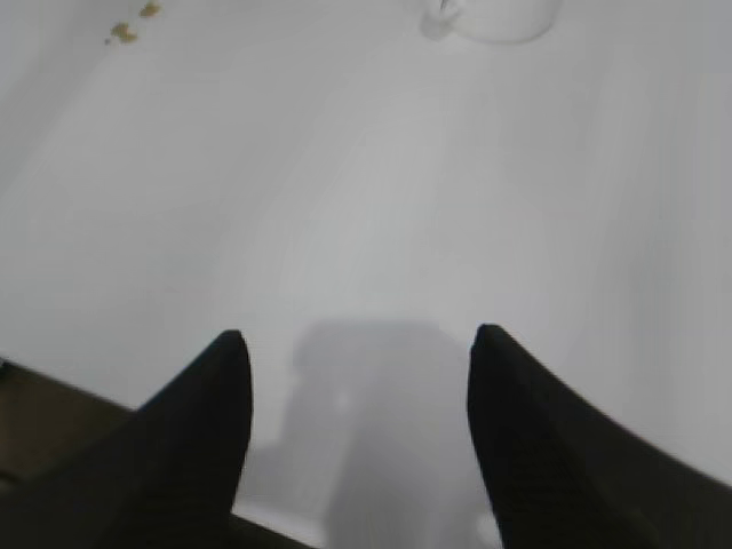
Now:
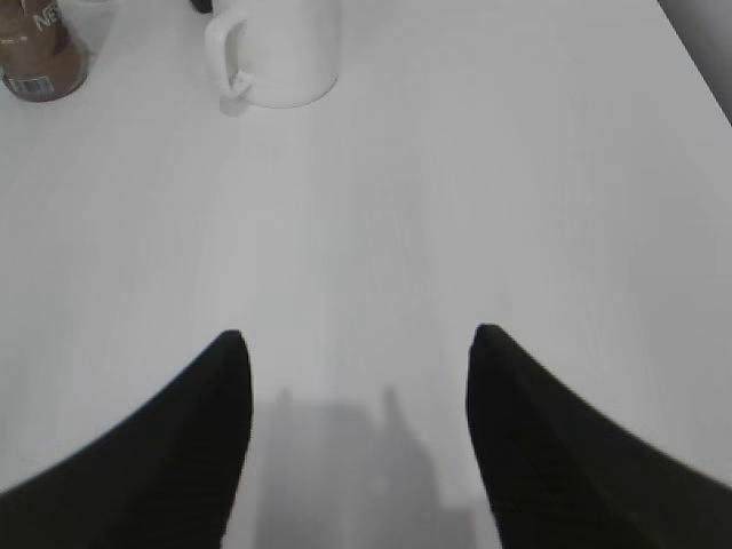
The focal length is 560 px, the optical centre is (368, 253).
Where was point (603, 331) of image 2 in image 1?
out of view
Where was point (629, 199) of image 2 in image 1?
out of view
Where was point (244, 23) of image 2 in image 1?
out of view
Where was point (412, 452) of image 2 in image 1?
hidden
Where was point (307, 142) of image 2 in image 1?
[500, 88]
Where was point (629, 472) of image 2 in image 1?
on the gripper
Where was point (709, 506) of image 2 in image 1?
on the gripper
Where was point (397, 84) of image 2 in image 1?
[619, 47]
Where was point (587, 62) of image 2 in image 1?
out of view
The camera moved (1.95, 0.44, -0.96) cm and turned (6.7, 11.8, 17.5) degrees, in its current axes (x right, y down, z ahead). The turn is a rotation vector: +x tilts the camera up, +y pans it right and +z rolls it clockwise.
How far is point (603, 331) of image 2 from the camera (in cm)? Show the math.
In image 1: out of view, so can't triangulate
Depth by eye: about 27.2 cm
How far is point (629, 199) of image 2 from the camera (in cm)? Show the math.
In image 1: out of view, so can't triangulate
Depth by eye: about 31.9 cm
